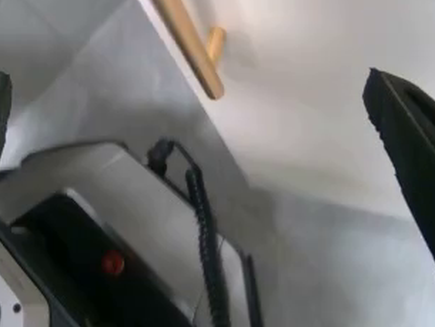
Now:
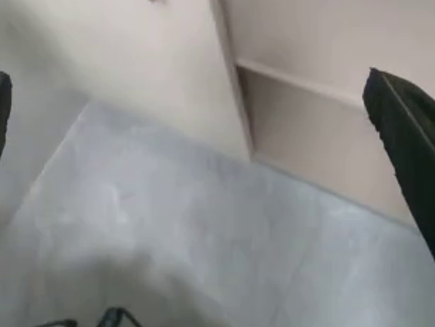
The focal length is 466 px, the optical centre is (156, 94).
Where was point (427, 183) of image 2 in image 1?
on the gripper
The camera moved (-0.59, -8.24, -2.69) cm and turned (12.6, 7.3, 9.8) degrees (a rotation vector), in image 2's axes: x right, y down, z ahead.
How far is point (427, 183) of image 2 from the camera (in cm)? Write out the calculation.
Same point in image 1: it moves with the camera, so can't triangulate
Depth by eye ≈ 10.2 cm
